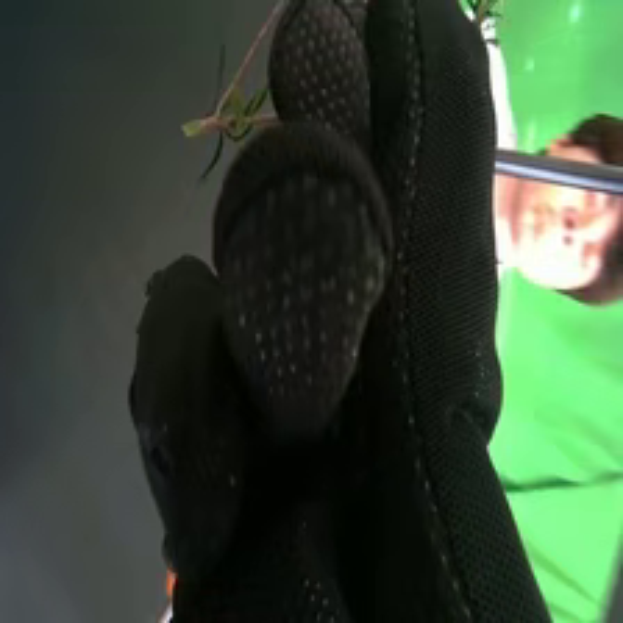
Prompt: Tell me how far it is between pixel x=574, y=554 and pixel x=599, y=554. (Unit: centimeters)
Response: Roughly 6.5 cm.

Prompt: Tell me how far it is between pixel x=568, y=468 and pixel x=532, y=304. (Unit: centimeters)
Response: Roughly 32.6 cm.

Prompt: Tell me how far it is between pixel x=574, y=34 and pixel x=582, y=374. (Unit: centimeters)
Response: Roughly 60.3 cm.

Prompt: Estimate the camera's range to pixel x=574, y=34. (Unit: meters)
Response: 0.975 m.

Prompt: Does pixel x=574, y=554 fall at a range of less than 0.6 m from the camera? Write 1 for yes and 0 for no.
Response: 0

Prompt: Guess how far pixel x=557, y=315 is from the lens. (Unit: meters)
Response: Maybe 1.013 m.

